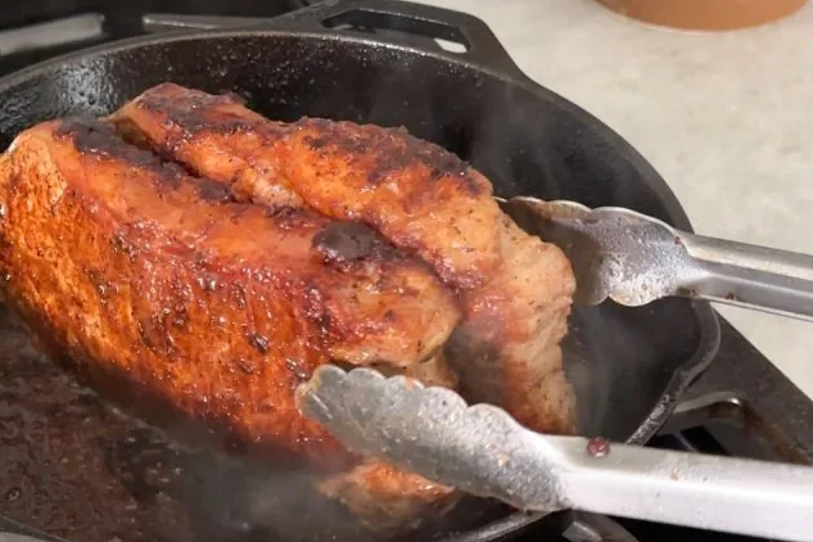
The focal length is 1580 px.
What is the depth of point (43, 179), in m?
0.613
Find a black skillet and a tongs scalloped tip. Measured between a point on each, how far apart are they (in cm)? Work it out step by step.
Black skillet: at (138, 473), depth ≈ 60.6 cm
Tongs scalloped tip: at (433, 434), depth ≈ 48.7 cm
Gap across the image ≈ 10.6 cm
Depth gap = 60.6 − 48.7 = 11.9 cm
Distance = √(gap across the image² + depth gap²) = √(10.6² + 11.9²) = 15.9 cm
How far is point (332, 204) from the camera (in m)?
0.573
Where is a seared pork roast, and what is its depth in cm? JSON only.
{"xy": [266, 275], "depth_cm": 55.4}
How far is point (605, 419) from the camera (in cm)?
61.4
